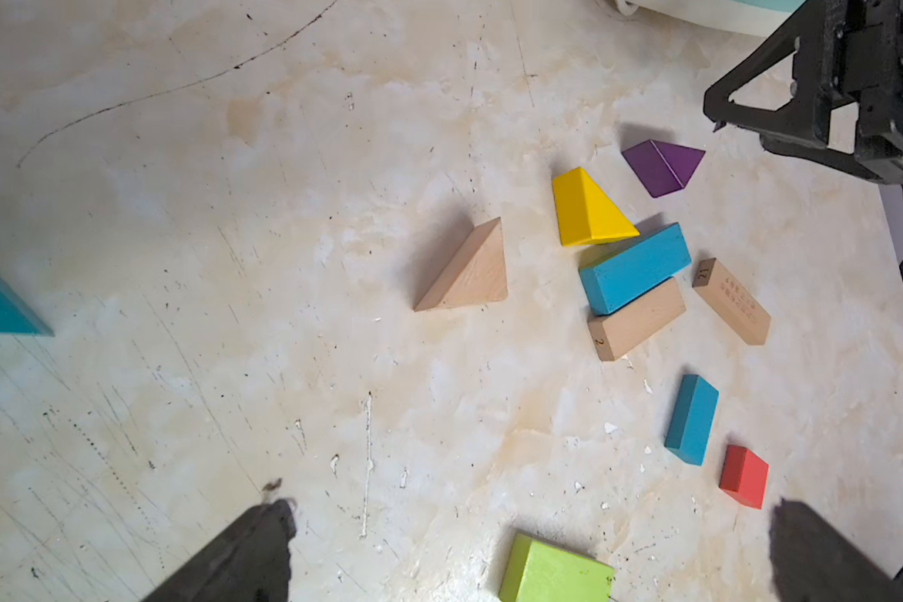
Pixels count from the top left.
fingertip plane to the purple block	0.27 meters
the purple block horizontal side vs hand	Right
